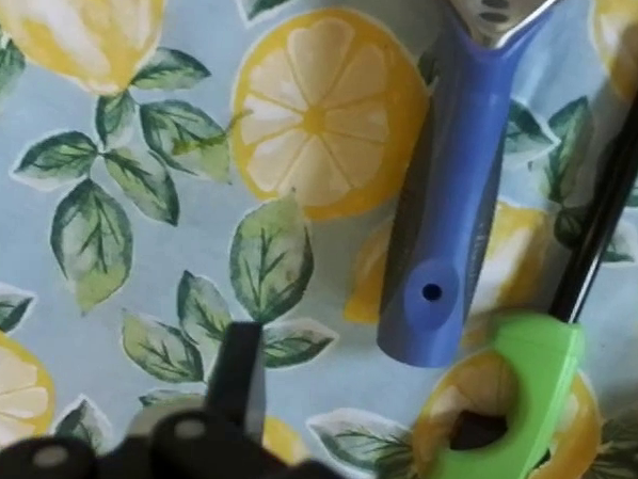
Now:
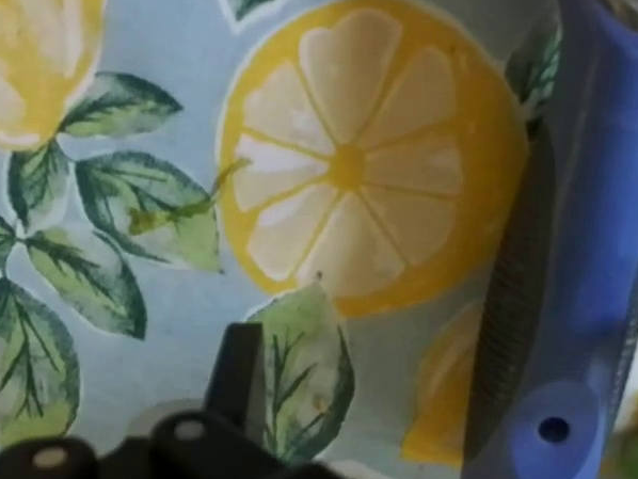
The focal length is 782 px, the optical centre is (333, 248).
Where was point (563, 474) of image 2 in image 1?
[437, 320]
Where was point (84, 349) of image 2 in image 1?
[137, 230]
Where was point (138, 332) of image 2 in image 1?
[173, 221]
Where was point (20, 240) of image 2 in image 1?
[100, 154]
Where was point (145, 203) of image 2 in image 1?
[183, 134]
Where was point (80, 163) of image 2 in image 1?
[143, 106]
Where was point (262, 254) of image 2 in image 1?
[257, 173]
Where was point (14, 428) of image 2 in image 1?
[88, 280]
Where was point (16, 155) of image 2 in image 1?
[102, 98]
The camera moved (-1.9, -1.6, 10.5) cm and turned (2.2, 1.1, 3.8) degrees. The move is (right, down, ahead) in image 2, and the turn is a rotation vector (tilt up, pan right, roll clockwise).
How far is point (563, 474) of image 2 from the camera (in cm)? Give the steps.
In image 1: (437, 320)
Lens distortion: small
Without the rotation = (437, 320) rotated by (-2.2, -1.1, -3.8) degrees = (428, 344)
Disparity in x = 428 - 563 = -135 px
Pixels from centre = 428 - 333 = 95 px
Depth = (focal length * move right - pixels from centre * move ahead) / disparity = (782 * (-1.9) - 95 * 10.5) / (-135) = (-1485.8 - 997.5) / (-135) = -2483.3 / (-135) = 18.4 cm
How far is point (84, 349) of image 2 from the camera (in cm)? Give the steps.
In image 1: (137, 230)
Lens distortion: small
Without the rotation = (137, 230) rotated by (-2.2, -1.1, -3.8) degrees = (121, 274)
Disparity in y = 274 - 349 = -75 px
Pixels from centre = 274 - 248 = 26 px
Depth = (focal length * move down - pixels from centre * move ahead) / disparity = (782 * (-1.6) - 26 * 10.5) / (-75) = (-1251.2 - 273) / (-75) = -1524.2 / (-75) = 20.3 cm
